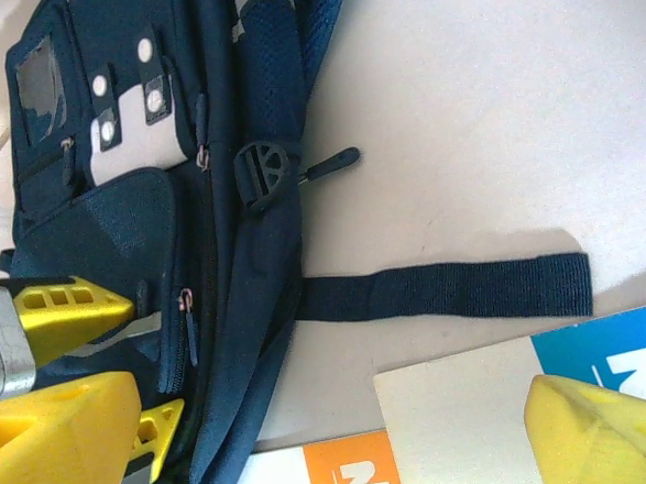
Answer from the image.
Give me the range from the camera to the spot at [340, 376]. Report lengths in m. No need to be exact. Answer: Its depth is about 0.23 m.
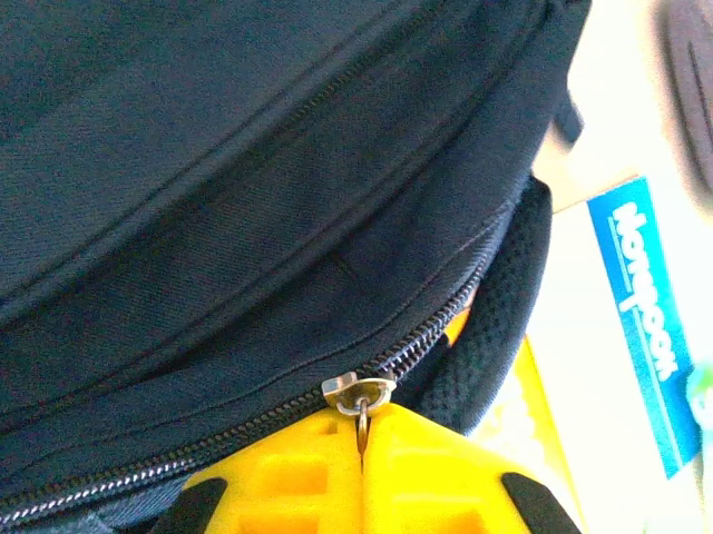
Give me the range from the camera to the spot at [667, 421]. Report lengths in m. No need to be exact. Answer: Its depth is about 0.29 m.
